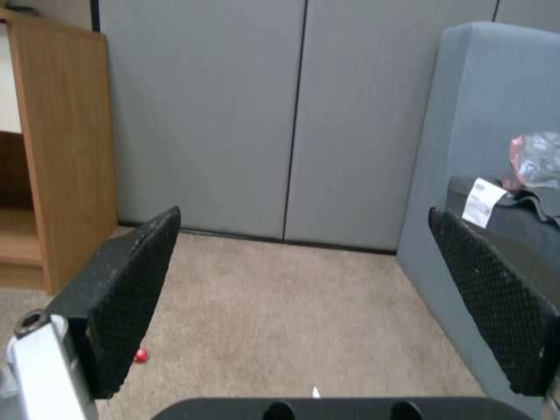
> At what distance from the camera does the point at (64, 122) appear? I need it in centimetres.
65.0 centimetres
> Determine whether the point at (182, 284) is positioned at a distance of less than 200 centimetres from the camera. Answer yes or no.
yes
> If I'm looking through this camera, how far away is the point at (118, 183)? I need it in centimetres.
93.2 centimetres
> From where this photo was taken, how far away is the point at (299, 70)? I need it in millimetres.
879 millimetres
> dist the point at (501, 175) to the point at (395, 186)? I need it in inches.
12.0 inches
